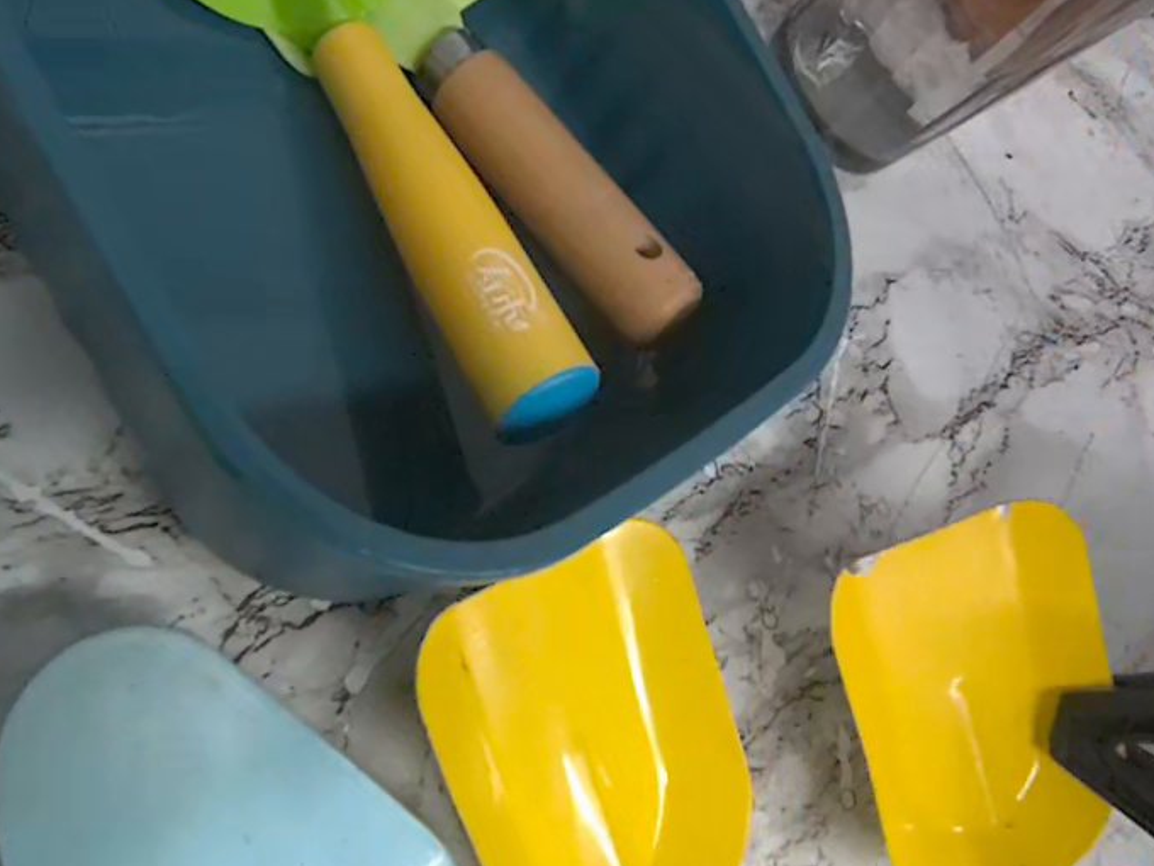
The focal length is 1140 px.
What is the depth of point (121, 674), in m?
0.189
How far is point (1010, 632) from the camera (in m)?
0.267
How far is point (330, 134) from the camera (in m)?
0.266
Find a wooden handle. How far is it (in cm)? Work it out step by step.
Pixel: (555, 196)
Edges: (448, 68), (675, 325)
Span in pixels = sqrt((675 - 448)^2 + (325 - 68)^2) = 343 px
True span: about 8.2 cm
Distance = focal length * true span / span in pixels = 1140 * 8.2 / 343 = 27.3 cm
